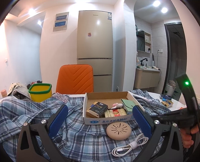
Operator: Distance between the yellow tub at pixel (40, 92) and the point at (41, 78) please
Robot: 333.8 centimeters.
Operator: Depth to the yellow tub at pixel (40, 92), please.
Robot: 29.4 centimeters.
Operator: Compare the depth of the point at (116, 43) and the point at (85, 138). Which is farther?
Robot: The point at (116, 43).
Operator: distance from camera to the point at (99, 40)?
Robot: 97.7 centimeters.
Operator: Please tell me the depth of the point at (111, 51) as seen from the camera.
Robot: 106.0 centimeters.
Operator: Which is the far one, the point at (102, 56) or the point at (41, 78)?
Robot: The point at (41, 78).
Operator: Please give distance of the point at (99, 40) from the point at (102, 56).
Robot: 25.2 centimeters.
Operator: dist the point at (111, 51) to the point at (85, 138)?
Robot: 110.7 centimeters.
